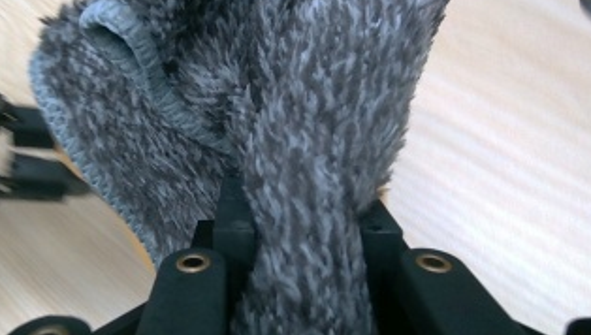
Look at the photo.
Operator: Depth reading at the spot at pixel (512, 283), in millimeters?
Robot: 217 mm
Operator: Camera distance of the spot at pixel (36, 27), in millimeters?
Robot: 280 mm
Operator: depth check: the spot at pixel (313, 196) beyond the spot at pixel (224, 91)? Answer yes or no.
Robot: No
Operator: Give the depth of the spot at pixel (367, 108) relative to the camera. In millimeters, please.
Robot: 81 mm
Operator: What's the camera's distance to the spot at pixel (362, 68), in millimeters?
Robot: 80 mm
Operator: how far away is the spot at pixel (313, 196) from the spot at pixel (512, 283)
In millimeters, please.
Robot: 184 mm
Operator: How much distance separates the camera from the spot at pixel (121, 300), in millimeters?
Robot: 206 mm
